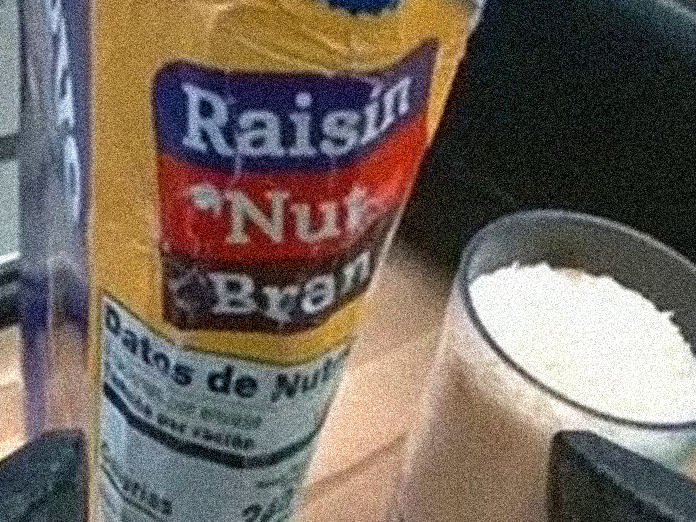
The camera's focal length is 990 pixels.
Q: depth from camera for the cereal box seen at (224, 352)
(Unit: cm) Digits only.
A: 10.2
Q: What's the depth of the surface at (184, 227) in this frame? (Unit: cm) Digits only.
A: 9.3
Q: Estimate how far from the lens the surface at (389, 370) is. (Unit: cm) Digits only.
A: 45.8
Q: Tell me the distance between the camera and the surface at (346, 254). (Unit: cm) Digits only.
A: 9.8
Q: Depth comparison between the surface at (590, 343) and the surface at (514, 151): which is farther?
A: surface at (514, 151)
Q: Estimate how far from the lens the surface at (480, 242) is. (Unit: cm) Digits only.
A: 30.9
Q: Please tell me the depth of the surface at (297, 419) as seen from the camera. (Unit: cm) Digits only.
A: 11.0
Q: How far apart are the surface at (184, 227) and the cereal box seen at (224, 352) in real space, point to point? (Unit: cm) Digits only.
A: 1.5
